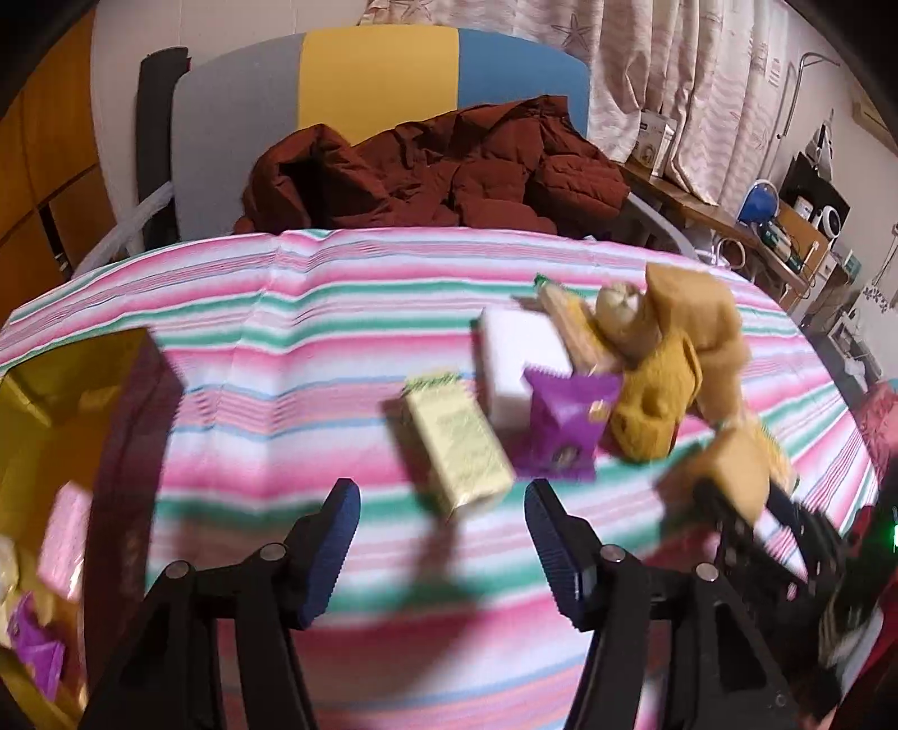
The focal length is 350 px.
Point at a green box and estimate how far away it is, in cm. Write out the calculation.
Location: (458, 444)
Edge pixels: (426, 453), (489, 423)
Size in pixels = sqrt((489 - 426)^2 + (453 - 423)^2) = 70 px
Real size ≈ 3.3 cm
Depth = focal length * real size / size in pixels = 350 * 3.3 / 70 = 16.5 cm
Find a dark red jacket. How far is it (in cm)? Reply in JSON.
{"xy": [438, 174], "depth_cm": 67.9}
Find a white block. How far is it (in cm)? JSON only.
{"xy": [517, 354], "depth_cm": 21.2}
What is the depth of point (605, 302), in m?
0.22
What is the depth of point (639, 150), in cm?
81.1
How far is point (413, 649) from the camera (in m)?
0.12
